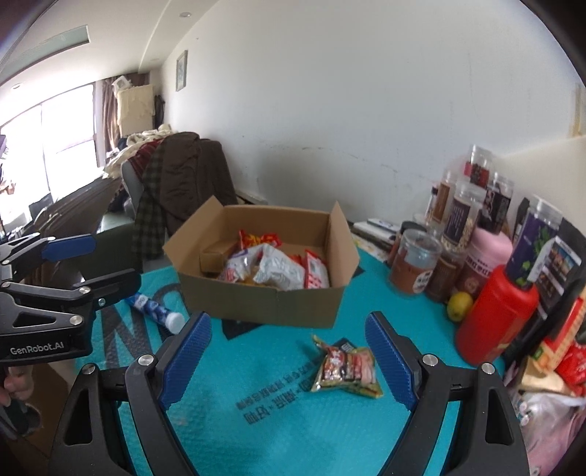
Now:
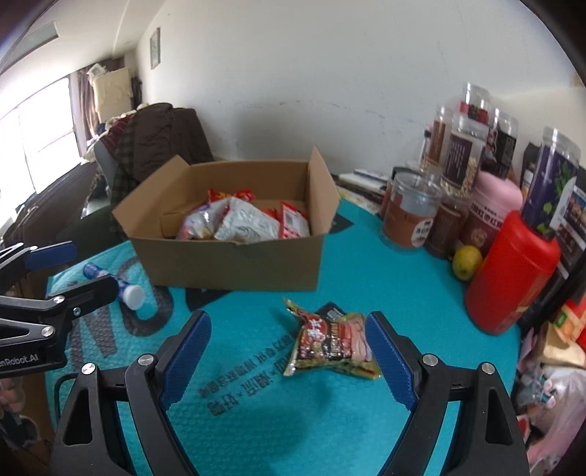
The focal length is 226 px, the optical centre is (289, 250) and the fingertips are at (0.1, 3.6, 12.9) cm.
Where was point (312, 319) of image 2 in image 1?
[333, 350]
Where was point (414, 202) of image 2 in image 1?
[417, 257]
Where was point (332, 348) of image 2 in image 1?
[347, 372]
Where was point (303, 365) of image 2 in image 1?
[325, 384]
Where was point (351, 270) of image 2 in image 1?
[361, 311]
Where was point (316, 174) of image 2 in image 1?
[337, 227]
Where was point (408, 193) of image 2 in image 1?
[412, 249]
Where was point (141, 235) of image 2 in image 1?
[186, 271]
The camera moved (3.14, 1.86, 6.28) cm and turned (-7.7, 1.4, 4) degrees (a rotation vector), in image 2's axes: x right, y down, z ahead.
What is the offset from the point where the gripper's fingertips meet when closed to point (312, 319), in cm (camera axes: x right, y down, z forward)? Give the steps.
Same point in image 1: (333, 350)
Lens distortion: too large to triangulate
Depth: about 19.0 cm
Right of the camera: about 2.0 cm
Down from the camera: about 6.0 cm
From the fingertips = (right, down, depth) - fingertips = (2.0, 6.0, 19.0) - (0.1, 3.6, 12.9) = (1.9, 2.4, 6.1) cm
Between the fingers? no
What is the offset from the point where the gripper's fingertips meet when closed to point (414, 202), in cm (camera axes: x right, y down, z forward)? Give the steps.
Same point in image 1: (417, 257)
Lens distortion: too large to triangulate
Depth: about 28.1 cm
Right of the camera: about 17.8 cm
Down from the camera: about -6.8 cm
From the fingertips = (right, down, depth) - fingertips = (17.8, -6.8, 28.1) - (0.1, 3.6, 12.9) = (17.7, -10.4, 15.2) cm
Between the fingers? no
